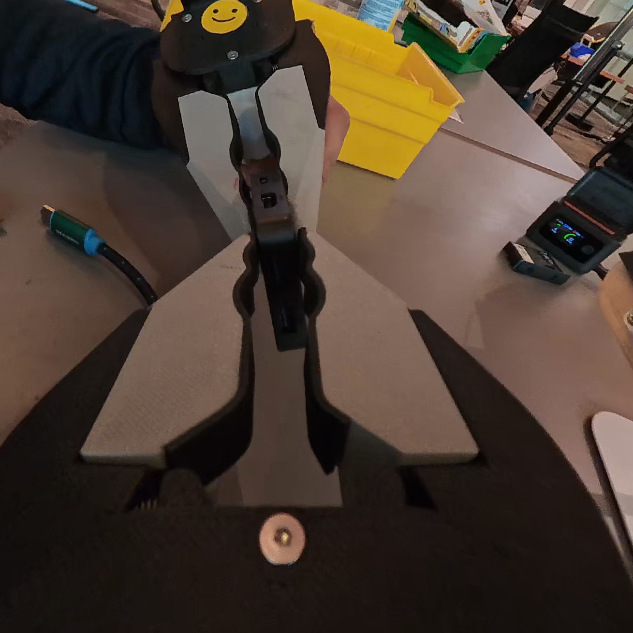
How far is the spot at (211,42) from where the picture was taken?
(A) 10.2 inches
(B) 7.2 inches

(B)

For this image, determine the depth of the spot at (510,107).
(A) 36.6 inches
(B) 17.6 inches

(A)

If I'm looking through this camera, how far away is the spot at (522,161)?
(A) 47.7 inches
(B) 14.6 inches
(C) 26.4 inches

(C)

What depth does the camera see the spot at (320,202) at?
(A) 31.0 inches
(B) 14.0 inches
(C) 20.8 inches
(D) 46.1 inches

(B)

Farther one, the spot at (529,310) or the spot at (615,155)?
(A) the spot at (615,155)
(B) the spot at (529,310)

(A)

